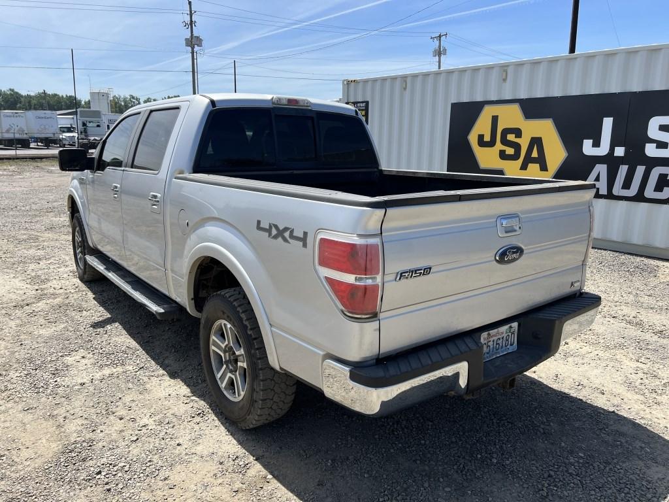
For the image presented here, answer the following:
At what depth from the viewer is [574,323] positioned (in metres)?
3.00

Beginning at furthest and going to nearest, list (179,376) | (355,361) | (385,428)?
1. (179,376)
2. (385,428)
3. (355,361)

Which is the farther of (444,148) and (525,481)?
(444,148)

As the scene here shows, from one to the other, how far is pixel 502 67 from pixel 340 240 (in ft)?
27.6

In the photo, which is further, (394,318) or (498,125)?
(498,125)

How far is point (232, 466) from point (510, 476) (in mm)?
1522

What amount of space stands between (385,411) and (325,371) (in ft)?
1.04

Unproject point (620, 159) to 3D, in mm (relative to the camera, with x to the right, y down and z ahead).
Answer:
(4627, -1483, 8031)

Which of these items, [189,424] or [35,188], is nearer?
[189,424]

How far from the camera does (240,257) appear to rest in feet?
8.92

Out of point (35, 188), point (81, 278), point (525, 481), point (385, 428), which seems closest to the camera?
point (525, 481)

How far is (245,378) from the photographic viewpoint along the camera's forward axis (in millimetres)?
2953

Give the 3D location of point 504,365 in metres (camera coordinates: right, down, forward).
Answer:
(0.92, 0.62, 2.71)

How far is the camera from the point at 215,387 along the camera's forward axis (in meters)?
3.23

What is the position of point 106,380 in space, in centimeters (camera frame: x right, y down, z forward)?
(-169, 96, 369)

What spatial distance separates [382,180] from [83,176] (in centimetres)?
327

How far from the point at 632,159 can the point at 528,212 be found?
6.53 metres

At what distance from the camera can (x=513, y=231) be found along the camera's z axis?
8.61 feet

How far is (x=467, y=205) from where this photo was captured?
7.77ft

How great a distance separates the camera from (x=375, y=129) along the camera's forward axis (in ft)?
38.3

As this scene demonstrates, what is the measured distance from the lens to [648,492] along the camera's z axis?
257 cm

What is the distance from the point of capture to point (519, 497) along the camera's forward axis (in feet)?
8.30

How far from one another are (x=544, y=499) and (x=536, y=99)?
787 cm
